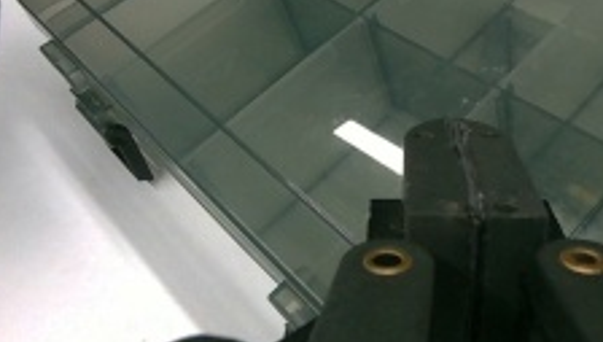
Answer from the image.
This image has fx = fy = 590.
Q1. Estimate how far from the lens pixel (507, 246) is. Give it in m. Leave out the unit.
A1. 0.076

Q2. Estimate how far from the lens pixel (92, 117) is. Give it in m. Leave out the unit.
A2. 0.191

Q3. Estimate how far from the lens pixel (127, 6) is. Give it in m. Leave out the unit.
A3. 0.224

Q4. Estimate how far from the lens pixel (353, 79) is. Give it in m. Leave out the unit.
A4. 0.172

Q5. Estimate how far from the lens pixel (547, 44) is. Give it in m. Leave out the unit.
A5. 0.137

Q6. Estimate how far from the lens pixel (25, 149) is. Give it in m. Leave out the unit.
A6. 0.244

